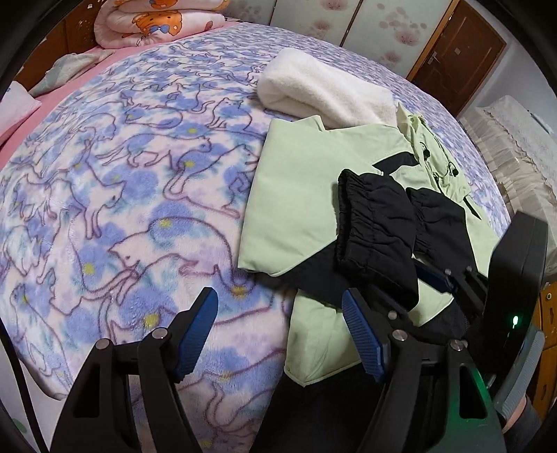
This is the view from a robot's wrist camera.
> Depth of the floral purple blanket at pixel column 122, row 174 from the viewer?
7.6 inches from the camera.
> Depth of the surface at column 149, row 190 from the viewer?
7.6 inches from the camera.
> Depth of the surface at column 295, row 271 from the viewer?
6.7 inches from the camera.
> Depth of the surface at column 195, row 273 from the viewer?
6.6 inches from the camera.
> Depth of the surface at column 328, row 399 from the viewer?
5.4 inches from the camera.
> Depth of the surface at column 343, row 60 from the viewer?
28.3 inches from the camera.
